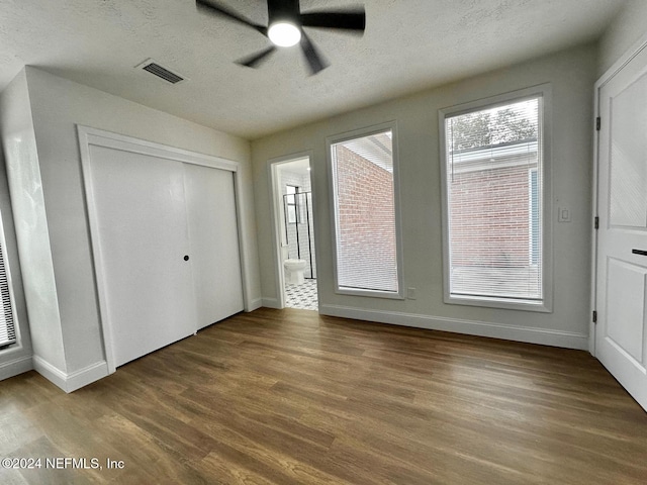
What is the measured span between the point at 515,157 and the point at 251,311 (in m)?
3.64

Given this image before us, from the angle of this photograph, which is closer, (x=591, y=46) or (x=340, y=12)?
(x=340, y=12)

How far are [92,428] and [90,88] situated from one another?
104 inches

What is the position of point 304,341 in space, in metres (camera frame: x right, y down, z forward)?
(-0.20, 1.05, 2.77)

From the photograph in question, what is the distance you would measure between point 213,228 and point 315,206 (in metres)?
1.36

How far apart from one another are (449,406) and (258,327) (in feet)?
7.30

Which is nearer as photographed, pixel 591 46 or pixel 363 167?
pixel 591 46

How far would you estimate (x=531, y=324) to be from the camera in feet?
7.92

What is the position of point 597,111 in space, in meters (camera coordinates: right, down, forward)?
(2.10, -1.00, 1.99)

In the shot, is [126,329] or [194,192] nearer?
[126,329]

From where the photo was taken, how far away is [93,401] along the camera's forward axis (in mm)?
1936

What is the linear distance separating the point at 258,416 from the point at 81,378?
64.1 inches

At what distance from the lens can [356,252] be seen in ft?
10.9

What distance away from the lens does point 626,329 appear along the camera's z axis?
1.74 meters

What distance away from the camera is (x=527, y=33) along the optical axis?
6.19 ft

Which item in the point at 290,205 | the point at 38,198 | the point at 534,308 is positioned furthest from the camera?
the point at 290,205

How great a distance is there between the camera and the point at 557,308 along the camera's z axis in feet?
7.57

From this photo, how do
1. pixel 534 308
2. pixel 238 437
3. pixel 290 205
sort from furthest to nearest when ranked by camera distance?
pixel 290 205 → pixel 534 308 → pixel 238 437

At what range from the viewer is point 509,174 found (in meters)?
2.41

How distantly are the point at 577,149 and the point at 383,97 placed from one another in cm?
177

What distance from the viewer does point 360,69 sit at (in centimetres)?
222

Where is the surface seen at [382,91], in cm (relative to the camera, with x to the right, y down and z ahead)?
(60, -154, 264)

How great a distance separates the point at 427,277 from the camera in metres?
2.84
